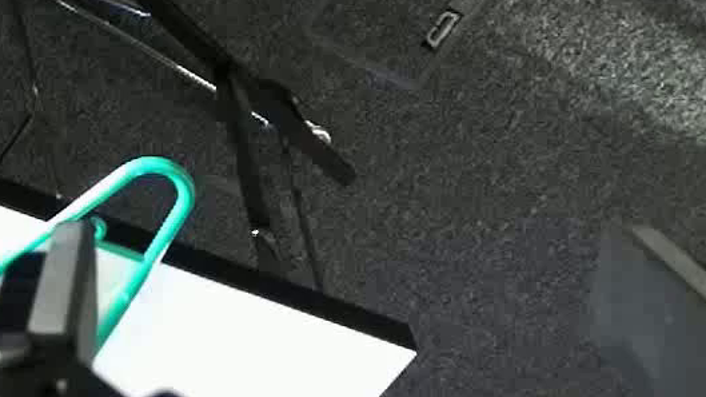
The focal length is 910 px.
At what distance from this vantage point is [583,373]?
6.274ft

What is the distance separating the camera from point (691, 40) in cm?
149.3

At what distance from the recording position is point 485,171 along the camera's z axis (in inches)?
60.82

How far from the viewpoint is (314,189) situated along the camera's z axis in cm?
147.9

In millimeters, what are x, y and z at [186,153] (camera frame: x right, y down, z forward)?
(-255, -69, 1379)

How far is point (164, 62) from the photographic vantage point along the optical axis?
1261 millimetres

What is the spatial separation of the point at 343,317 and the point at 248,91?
698 mm

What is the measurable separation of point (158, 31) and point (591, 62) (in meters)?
0.66

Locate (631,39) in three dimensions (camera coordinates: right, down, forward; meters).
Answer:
(0.402, -0.239, 1.461)

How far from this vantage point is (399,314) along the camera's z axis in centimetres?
169.4

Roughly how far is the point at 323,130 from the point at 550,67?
0.38 meters

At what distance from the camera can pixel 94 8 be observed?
1.19 m

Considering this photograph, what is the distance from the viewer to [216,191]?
1.43 metres

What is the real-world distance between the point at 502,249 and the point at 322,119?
43.9cm

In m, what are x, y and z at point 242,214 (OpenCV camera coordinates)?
(-0.179, 0.026, 1.465)

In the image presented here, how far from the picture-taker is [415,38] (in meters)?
1.36

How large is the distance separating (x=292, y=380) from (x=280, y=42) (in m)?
0.80
